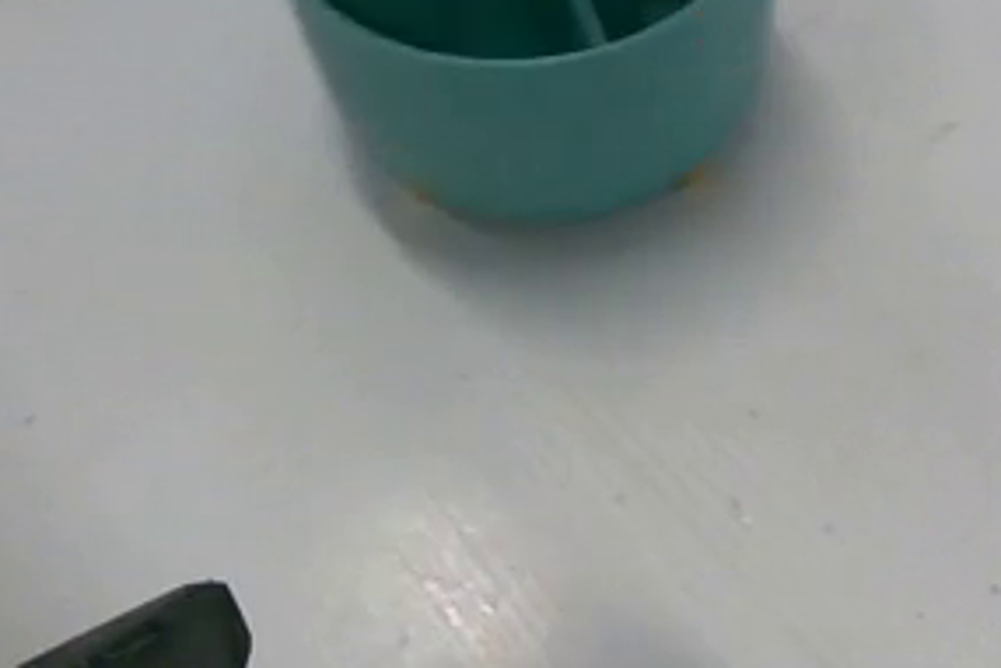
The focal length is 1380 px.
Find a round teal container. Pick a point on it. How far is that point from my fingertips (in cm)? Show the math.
Where the fingertips would meet: at (624, 625), depth ≈ 14.9 cm
Round teal container: at (526, 117), depth ≈ 37.7 cm
Ahead = object depth − fingertip depth = 37.7 − 14.9 = 22.8 cm
Right of the fingertips ≈ -3.6 cm
Down from the fingertips ≈ -11.0 cm
Straight-line distance = √(ahead² + right² + down²) = √(22.8² + (-3.6)² + (-11.0)²) = 25.6 cm
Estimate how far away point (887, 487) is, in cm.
40.6
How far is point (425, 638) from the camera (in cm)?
38.8
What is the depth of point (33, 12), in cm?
48.9
